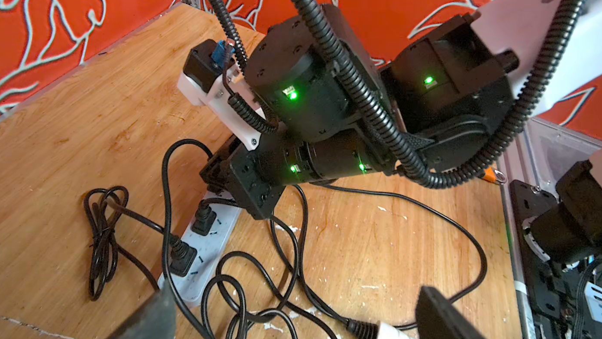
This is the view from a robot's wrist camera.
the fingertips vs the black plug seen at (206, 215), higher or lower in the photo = lower
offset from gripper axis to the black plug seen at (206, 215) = left: 3.7 inches, down: 4.9 inches
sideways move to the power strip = left: 3.6 inches
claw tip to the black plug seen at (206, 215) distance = 9.4 inches
